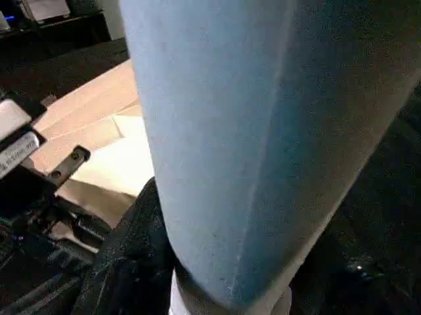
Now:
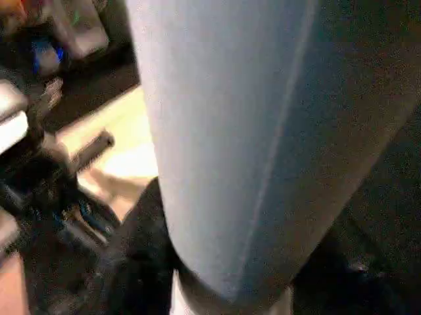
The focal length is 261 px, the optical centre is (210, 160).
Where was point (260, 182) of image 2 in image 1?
moved
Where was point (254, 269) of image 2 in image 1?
on the gripper
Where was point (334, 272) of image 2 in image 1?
on the gripper
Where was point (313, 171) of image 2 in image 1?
on the gripper
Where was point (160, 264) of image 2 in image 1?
on the gripper
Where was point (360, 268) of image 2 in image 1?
on the gripper
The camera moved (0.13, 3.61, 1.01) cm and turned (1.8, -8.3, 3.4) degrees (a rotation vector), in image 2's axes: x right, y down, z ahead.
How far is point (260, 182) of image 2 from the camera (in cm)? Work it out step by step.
Match in image 1: it moved, so can't triangulate
Estimated depth ≈ 4.9 cm
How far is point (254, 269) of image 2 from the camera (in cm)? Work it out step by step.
Match in image 1: it moves with the camera, so can't triangulate
Estimated depth ≈ 6.7 cm
